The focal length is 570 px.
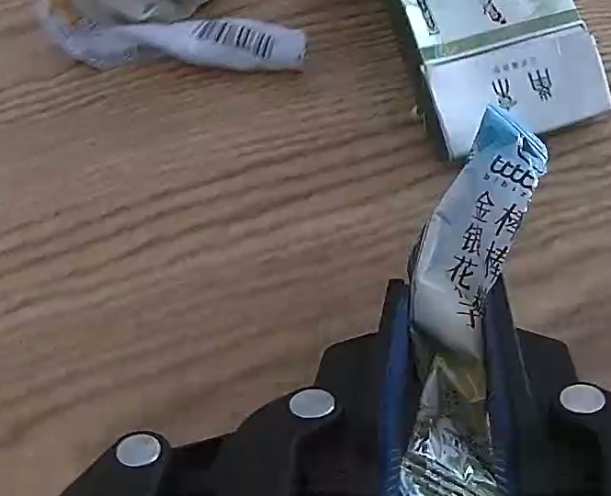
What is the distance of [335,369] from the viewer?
9.8 centimetres

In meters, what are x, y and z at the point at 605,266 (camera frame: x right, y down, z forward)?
(0.079, 0.007, 0.136)

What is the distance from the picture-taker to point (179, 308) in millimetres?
148

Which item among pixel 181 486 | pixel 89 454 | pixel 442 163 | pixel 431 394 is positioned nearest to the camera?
pixel 181 486

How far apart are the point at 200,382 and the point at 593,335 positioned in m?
0.099

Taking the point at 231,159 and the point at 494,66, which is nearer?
the point at 494,66

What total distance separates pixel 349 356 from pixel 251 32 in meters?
0.115

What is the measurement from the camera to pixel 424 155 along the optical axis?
15.9 centimetres

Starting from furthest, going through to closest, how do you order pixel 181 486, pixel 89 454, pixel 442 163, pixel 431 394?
1. pixel 442 163
2. pixel 89 454
3. pixel 431 394
4. pixel 181 486

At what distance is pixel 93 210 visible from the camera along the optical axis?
6.54 inches

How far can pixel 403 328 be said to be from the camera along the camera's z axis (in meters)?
0.107

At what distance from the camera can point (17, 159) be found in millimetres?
180

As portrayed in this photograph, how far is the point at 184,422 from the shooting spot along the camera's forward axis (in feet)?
0.442

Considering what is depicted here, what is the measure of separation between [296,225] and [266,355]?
0.037 meters

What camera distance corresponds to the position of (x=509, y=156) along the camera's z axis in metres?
0.114

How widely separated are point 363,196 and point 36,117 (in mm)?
125

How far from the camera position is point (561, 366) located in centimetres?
8.7

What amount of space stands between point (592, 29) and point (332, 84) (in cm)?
9.9

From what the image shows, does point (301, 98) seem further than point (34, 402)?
Yes

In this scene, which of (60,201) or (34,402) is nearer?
(34,402)

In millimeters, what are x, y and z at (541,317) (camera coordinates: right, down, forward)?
(58, 19, 133)

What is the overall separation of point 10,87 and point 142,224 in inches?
3.80

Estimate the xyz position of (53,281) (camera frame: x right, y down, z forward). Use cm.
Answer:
(-7.5, 1.2, 15.7)
